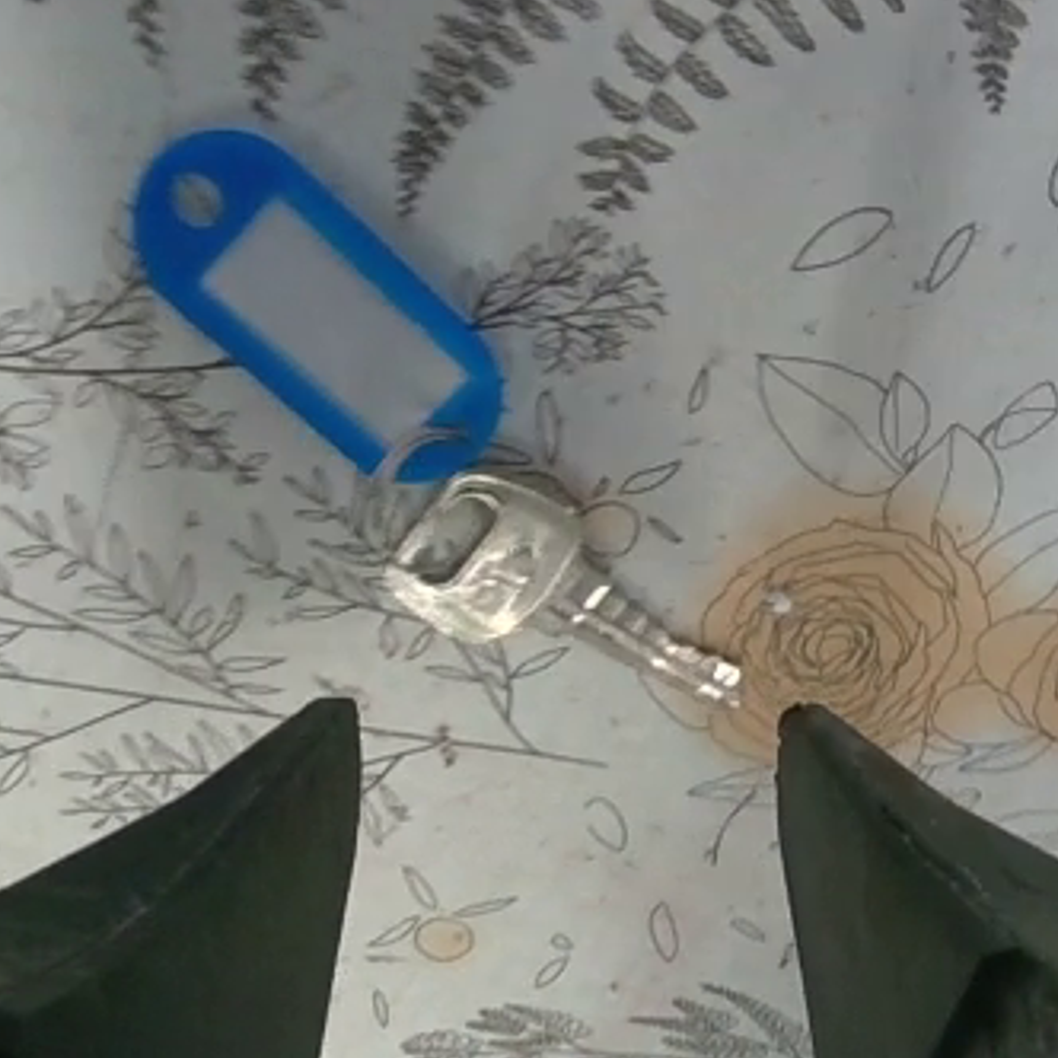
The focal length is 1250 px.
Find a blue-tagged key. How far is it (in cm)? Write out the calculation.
Pixel: (246, 240)
Endpoints: (154, 161), (478, 453)
Span in the image = √((478 - 154)² + (453 - 161)²) = 436 px
Actual span ≈ 4.9 cm
Depth = focal length · actual span / span in the image = 1250 · 4.9 / 436 = 14.0 cm
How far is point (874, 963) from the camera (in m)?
0.10
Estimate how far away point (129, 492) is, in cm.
15.4
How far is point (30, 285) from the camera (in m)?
0.14
